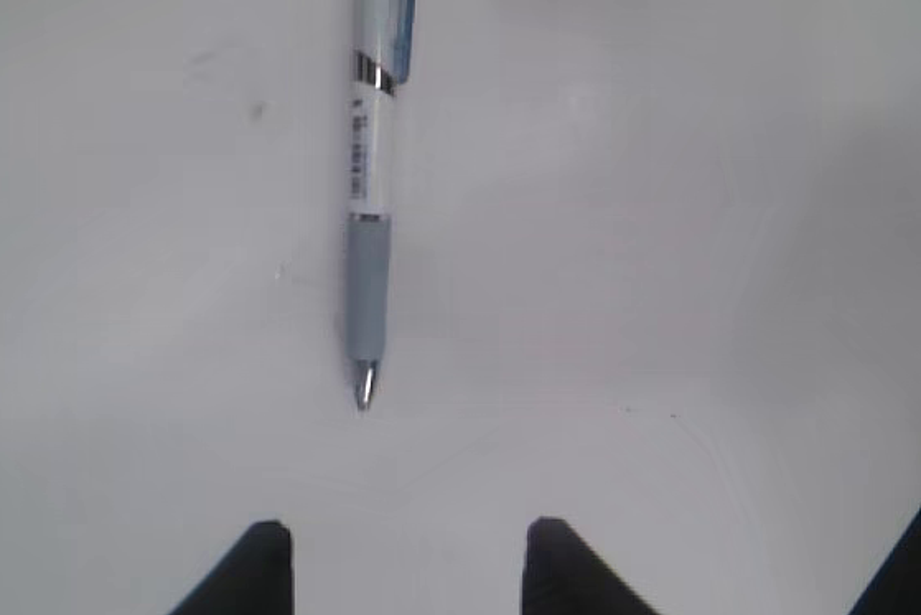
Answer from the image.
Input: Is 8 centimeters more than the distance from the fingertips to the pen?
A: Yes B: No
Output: B
